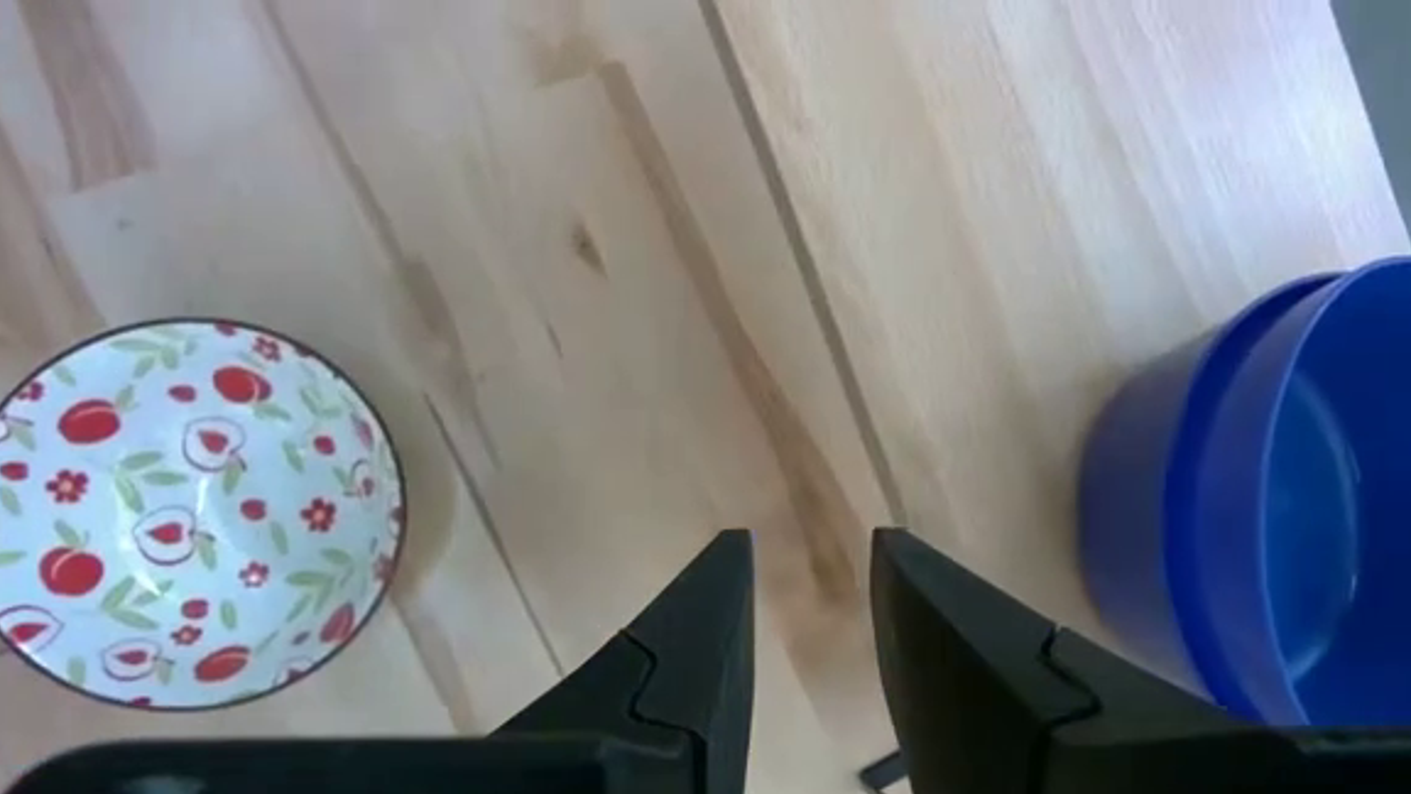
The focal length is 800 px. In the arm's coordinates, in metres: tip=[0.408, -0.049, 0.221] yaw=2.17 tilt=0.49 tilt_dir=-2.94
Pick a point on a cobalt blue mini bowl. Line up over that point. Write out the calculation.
Cobalt blue mini bowl: at (1309, 515)
Going straight down, the gripper lands at: (666, 532)
Gap right in the picture ≈ 0.170 m
Gap up in the picture ≈ 0.008 m
Picture right, in the arm's axes = (cos(yaw), sin(yaw)) = (cos(2.17), sin(2.17)) = (-0.564, 0.826)
Picture up, in the arm's axes = (-sin(yaw), cos(yaw)) = (-0.826, -0.564)
Move = gap right · picture right + gap up · picture up = 0.170 · (-0.564, 0.826) + 0.008 · (-0.826, -0.564) = (-0.102, 0.136) m
New position = tip + move = (0.408, -0.049) + (-0.102, 0.136) = (0.306, 0.087) m
Length of the move = √((-0.102)² + 0.136²) = 0.170 m
Lined up already (within 0.02 m)? 0.170 ≥ 0.02, so no
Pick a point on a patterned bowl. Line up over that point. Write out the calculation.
Patterned bowl: at (187, 476)
Going straight down, the gripper lands at: (666, 532)
Gap right in the picture ≈ -0.173 m
Gap up in the picture ≈ 0.020 m
Picture right, in the arm's axes = (cos(yaw), sin(yaw)) = (cos(2.17), sin(2.17)) = (-0.564, 0.826)
Picture up, in the arm's axes = (-sin(yaw), cos(yaw)) = (-0.826, -0.564)
Move = gap right · picture right + gap up · picture up = -0.173 · (-0.564, 0.826) + 0.020 · (-0.826, -0.564) = (0.081, -0.154) m
New position = tip + move = (0.408, -0.049) + (0.081, -0.154) = (0.489, -0.203) m
Length of the move = √(0.081² + (-0.154)²) = 0.174 m
Lined up already (within 0.02 m)? 0.174 ≥ 0.02, so no
